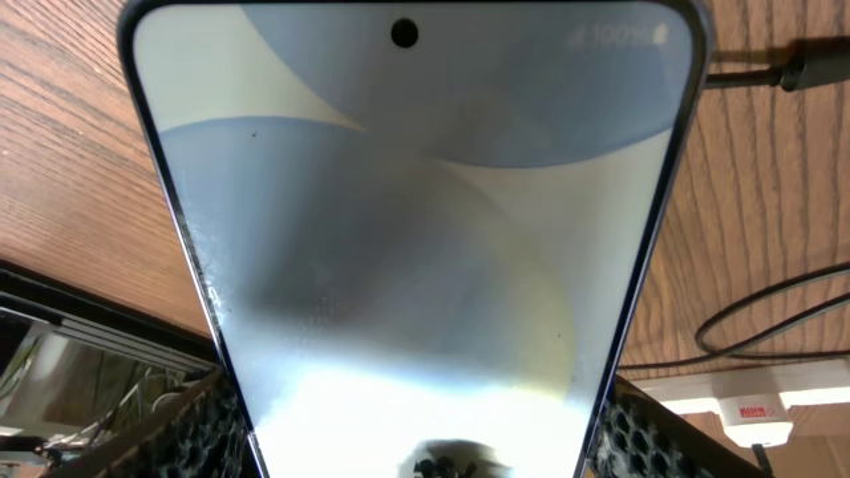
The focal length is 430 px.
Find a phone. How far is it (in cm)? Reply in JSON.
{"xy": [415, 150], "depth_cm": 6.1}
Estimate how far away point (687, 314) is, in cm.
30.4
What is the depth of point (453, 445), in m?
0.092
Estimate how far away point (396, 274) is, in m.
0.071
